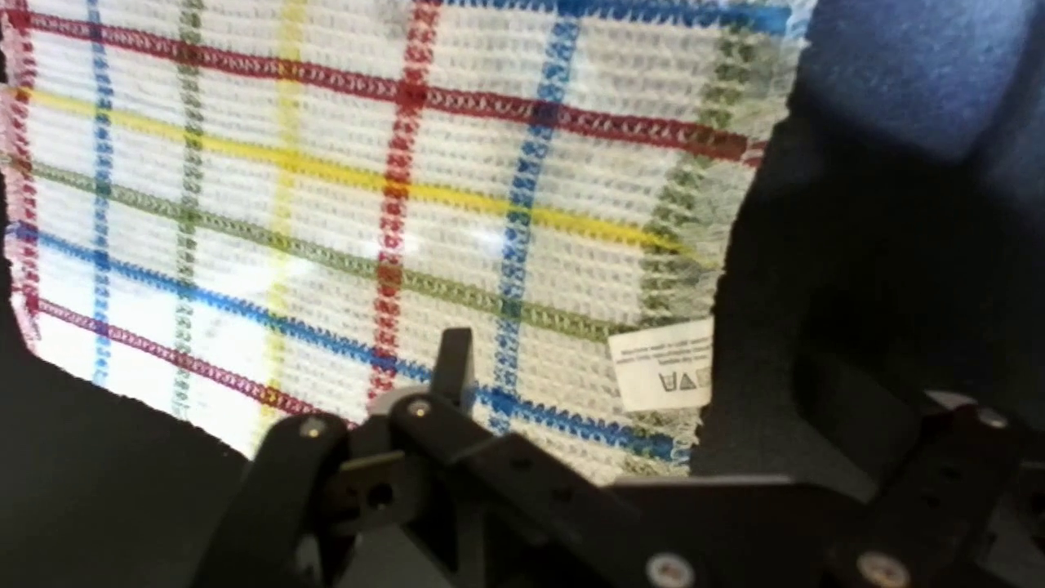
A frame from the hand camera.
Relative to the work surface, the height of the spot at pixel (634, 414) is 0.0 cm.
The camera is 16.3 cm above the work surface.
